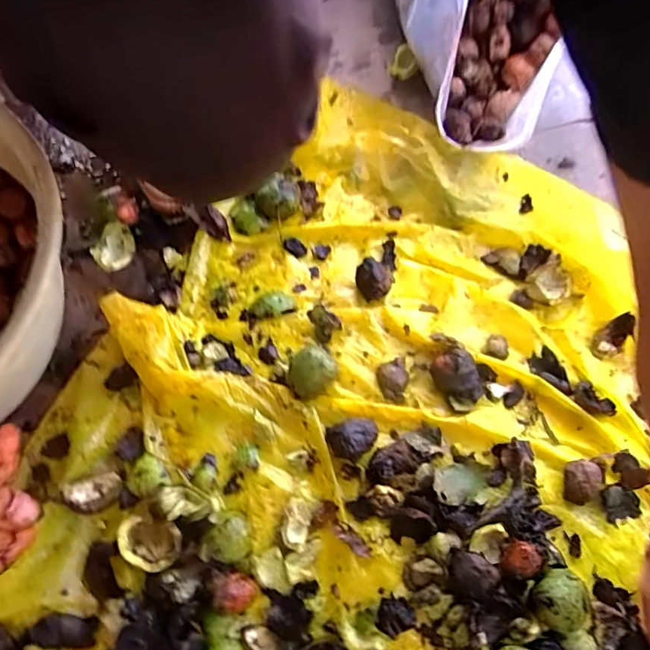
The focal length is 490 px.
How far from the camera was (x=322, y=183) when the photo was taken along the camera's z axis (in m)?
0.549

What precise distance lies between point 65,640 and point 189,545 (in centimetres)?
11.8

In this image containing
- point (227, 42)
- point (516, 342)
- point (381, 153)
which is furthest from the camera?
point (381, 153)

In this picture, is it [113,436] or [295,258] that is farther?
[295,258]

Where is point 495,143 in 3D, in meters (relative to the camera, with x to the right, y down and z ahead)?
(0.166, -0.175, 0.508)

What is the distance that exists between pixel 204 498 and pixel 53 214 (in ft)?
0.825

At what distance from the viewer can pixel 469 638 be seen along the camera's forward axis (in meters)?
0.357

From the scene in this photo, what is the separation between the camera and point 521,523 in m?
0.398

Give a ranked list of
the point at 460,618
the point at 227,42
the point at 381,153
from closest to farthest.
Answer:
the point at 227,42 → the point at 460,618 → the point at 381,153

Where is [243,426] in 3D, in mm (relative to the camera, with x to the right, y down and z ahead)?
(-74, 92, 435)

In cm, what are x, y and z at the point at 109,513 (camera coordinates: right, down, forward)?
(-18.4, 16.1, 40.2)

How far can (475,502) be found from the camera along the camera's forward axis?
1.328 feet

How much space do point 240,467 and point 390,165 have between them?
34.0cm

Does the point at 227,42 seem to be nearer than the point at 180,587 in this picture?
Yes

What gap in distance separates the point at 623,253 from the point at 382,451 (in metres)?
0.282

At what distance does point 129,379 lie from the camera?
45.3cm

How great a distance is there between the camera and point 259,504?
40.9 cm

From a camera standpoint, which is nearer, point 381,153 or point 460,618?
point 460,618

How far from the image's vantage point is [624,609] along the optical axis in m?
0.384

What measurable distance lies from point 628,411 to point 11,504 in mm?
478

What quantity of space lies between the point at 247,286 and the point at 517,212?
0.280 metres

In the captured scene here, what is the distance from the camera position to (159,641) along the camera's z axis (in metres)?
0.340

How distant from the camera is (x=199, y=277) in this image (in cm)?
50.4
